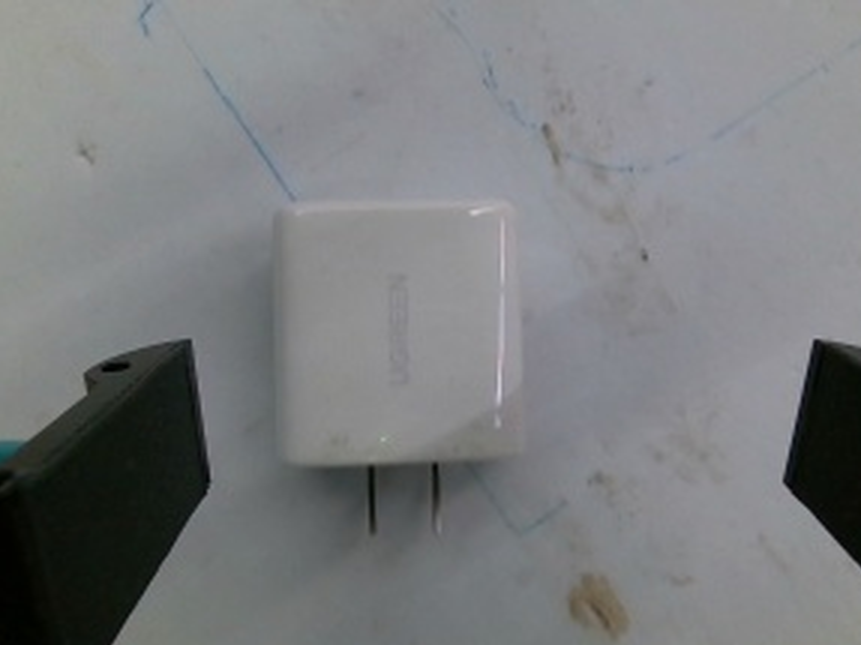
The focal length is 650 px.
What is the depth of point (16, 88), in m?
0.144
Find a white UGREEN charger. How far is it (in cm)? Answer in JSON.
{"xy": [397, 271], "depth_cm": 12.0}
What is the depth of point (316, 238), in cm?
12.0
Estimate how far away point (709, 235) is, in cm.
15.1
